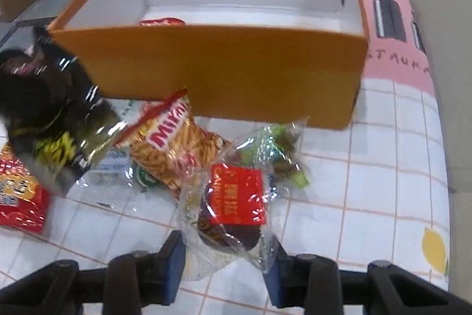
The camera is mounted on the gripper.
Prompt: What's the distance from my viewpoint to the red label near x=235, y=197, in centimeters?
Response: 13 cm

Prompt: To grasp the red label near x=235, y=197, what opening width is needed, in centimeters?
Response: 2 cm

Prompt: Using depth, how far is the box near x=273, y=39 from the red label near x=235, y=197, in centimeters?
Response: 17 cm

